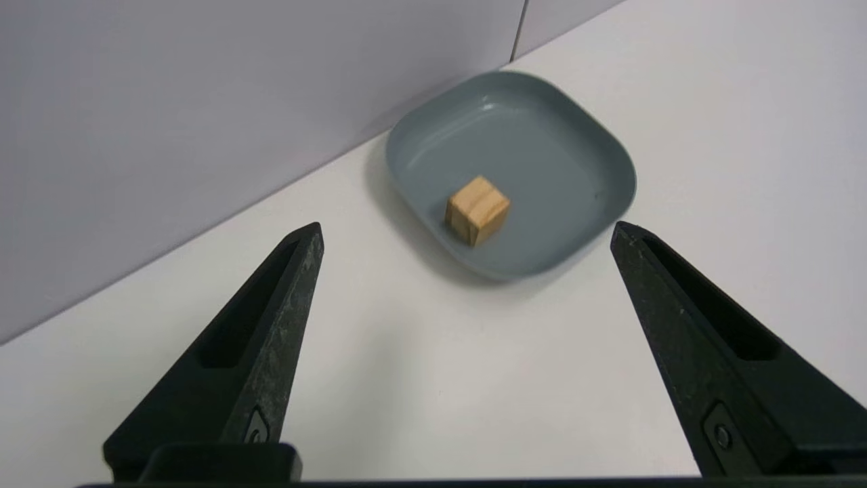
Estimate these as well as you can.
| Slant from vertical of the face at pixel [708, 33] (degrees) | 90 |
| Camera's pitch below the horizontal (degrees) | 63 |
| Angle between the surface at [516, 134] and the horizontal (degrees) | 4 |
